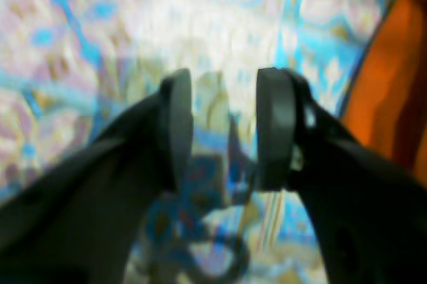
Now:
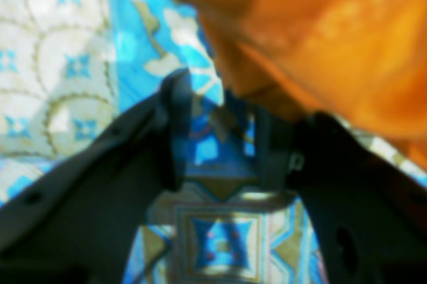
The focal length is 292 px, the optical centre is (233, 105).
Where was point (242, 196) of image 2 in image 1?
hidden
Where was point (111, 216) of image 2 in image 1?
on the gripper
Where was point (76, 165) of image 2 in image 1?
on the gripper
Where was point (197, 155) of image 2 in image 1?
hidden
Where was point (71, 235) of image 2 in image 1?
on the gripper
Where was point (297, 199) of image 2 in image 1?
hidden
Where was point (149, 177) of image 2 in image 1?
on the gripper
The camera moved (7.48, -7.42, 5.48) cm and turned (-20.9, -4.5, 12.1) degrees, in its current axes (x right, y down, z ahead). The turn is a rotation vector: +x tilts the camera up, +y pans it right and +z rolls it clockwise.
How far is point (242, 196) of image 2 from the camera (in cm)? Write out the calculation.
In image 1: hidden, so can't triangulate
Depth ≈ 14.3 cm
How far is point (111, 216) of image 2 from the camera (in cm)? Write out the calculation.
In image 1: it moves with the camera, so can't triangulate
Depth ≈ 7.4 cm
